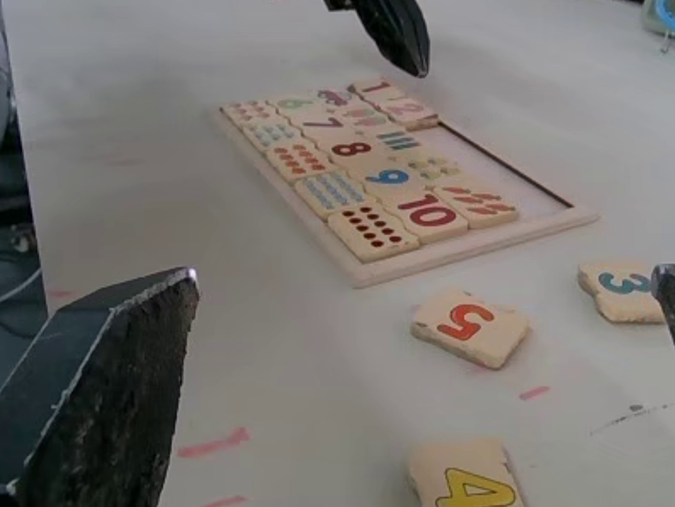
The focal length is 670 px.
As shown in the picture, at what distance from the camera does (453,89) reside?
437 millimetres

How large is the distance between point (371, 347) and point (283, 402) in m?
0.038

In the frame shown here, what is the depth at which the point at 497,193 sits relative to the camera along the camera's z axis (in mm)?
310

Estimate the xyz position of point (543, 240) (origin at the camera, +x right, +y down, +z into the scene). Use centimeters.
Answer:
(8.9, -0.5, 28.4)

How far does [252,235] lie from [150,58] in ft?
0.855

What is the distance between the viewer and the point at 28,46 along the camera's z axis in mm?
510

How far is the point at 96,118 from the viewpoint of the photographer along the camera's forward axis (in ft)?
1.288

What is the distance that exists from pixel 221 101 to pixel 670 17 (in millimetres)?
369

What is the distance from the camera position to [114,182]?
0.325 metres

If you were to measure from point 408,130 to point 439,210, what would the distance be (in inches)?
3.92

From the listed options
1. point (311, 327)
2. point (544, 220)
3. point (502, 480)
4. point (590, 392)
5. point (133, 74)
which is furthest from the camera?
point (133, 74)

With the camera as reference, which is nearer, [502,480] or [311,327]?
[502,480]

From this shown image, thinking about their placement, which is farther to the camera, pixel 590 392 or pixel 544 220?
pixel 544 220

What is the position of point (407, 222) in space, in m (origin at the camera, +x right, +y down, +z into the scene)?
(0.030, -0.013, 0.287)

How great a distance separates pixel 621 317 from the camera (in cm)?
23.6

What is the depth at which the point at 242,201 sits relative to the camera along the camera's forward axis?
0.310m

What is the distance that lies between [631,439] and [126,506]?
16.2cm

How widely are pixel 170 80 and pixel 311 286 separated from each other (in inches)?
9.96

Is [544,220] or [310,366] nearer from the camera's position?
[310,366]

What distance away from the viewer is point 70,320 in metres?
0.074

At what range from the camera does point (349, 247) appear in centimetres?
27.2

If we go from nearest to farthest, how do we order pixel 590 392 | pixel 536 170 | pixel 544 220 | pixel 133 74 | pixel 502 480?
pixel 502 480, pixel 590 392, pixel 544 220, pixel 536 170, pixel 133 74

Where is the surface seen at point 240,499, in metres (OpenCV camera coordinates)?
(-0.025, 0.064, 0.174)
